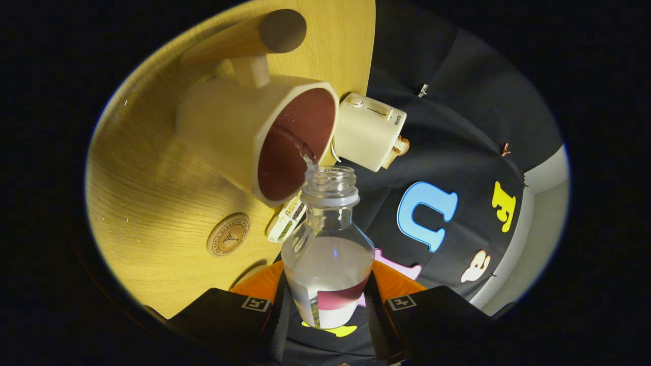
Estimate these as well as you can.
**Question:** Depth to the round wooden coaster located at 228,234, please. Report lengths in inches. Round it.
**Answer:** 8 in.

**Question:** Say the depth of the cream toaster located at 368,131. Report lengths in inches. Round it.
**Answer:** 13 in.

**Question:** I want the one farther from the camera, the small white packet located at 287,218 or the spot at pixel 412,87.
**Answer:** The spot at pixel 412,87.

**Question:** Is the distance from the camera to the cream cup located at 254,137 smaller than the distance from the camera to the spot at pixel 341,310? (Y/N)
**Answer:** Y.

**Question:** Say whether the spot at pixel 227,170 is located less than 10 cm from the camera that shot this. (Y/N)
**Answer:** Y.

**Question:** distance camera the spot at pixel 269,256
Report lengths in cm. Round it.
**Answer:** 41 cm.

